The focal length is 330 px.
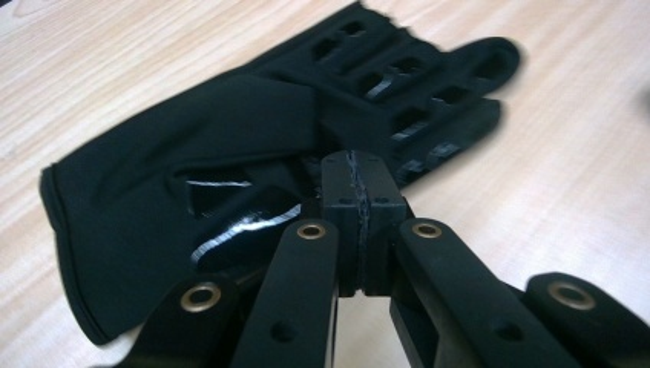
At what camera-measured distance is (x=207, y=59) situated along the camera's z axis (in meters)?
0.187

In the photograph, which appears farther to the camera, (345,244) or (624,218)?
(624,218)

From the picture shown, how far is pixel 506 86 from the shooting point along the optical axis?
0.546 ft

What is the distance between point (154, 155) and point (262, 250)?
7.6cm

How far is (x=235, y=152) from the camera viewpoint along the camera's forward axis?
6.25 inches

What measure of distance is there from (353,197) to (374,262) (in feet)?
0.059

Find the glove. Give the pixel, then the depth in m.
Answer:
(230, 154), 0.159 m

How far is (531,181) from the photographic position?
148 millimetres

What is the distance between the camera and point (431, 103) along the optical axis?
6.38 inches

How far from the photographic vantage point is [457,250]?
2.70 inches

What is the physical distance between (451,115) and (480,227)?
5.4 cm

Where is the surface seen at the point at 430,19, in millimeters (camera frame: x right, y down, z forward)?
(59, -93, 185)

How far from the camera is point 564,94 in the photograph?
16.3 cm

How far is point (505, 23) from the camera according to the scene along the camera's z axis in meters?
0.181

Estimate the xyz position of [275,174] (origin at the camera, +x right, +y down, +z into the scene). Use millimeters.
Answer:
(-23, -5, 154)

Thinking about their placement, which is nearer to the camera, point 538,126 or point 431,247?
point 431,247

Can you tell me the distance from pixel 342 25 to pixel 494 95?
3.52 inches

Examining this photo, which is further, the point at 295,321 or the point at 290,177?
the point at 290,177
